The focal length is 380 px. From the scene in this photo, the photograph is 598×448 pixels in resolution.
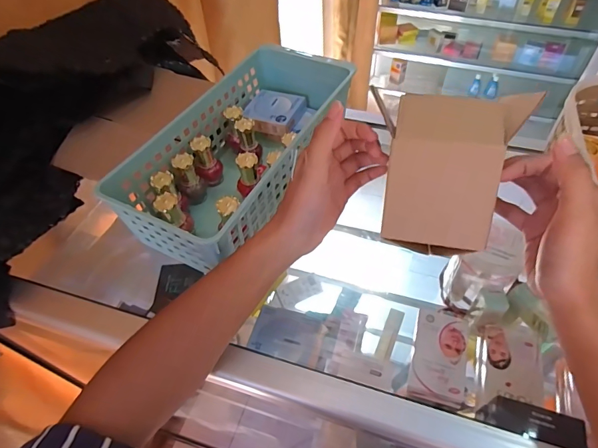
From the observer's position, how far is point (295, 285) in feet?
2.749

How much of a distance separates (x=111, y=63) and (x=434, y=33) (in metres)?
1.482

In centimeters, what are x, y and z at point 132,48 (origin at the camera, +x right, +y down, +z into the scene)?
(-21.1, -22.3, 49.7)

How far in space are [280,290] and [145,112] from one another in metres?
0.456

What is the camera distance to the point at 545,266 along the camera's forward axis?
25.5 centimetres

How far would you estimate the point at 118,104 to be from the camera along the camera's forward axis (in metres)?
0.476

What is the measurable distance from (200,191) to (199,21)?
459mm

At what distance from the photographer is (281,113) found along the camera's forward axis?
47.6 centimetres

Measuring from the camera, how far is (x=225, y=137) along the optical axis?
0.480 meters

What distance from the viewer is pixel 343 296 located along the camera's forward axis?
824 millimetres

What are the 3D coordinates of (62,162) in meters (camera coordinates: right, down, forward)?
(-0.277, -0.072, 0.464)

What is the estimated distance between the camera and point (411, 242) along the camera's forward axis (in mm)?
300

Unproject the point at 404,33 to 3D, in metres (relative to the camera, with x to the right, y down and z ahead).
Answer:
(0.465, -0.833, 1.649)

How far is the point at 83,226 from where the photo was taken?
72.8 centimetres

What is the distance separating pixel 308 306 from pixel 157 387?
552 millimetres

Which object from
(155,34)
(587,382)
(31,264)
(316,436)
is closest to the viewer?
(587,382)

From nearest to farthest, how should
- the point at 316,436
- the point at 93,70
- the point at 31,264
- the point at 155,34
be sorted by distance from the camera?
the point at 93,70, the point at 155,34, the point at 31,264, the point at 316,436

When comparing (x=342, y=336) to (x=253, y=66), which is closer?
(x=253, y=66)

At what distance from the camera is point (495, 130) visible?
0.265 meters

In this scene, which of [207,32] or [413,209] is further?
[207,32]

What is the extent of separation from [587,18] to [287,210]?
204.5 centimetres

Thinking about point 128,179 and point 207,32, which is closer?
point 128,179

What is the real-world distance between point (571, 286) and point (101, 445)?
1.093 feet
